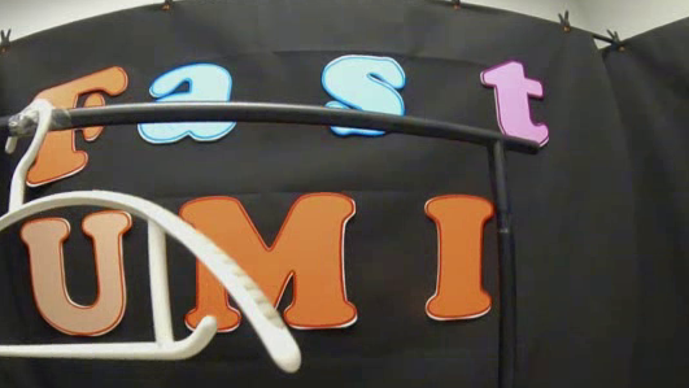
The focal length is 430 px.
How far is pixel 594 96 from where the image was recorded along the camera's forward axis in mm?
1094

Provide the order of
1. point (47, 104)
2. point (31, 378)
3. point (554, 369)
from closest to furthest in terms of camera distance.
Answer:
1. point (47, 104)
2. point (31, 378)
3. point (554, 369)

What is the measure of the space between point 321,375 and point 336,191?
1.480 feet

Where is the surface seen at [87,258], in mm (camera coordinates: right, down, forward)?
(-562, 127, 778)

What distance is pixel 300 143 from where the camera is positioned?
3.029 feet

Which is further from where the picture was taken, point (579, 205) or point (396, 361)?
point (579, 205)

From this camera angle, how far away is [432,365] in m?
0.83

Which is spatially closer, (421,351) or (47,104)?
(47,104)

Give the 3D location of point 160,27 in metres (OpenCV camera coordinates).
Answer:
(-0.482, -0.548, 0.981)

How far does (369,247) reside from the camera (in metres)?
0.88

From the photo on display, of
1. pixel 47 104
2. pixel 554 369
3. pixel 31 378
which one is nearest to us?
pixel 47 104

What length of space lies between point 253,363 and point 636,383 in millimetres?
1051

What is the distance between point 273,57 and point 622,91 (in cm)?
106.0

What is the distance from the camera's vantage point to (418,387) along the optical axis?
0.81 m

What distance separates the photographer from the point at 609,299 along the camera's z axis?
92.3cm

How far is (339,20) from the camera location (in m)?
1.05

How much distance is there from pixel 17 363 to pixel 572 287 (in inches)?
55.13

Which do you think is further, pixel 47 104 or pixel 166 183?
pixel 166 183

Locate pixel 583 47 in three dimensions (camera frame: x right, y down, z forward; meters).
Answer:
(0.768, -0.613, 1.155)

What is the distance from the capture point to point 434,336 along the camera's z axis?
844 millimetres

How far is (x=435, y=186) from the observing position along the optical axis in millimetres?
933

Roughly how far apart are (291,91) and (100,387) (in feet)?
2.92

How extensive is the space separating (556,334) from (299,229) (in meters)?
0.69
